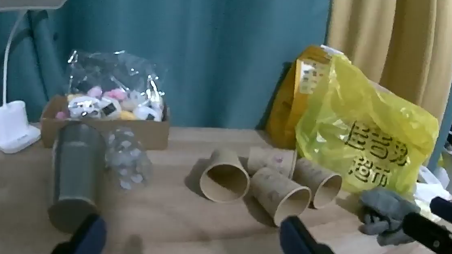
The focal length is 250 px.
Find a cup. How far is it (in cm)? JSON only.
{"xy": [283, 197], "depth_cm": 32.4}
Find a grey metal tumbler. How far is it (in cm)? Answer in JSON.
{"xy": [78, 150], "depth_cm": 32.0}
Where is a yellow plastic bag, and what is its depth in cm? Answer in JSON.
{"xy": [357, 130], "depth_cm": 44.1}
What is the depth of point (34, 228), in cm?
28.4
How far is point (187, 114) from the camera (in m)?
0.625
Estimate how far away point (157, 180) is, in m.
0.421
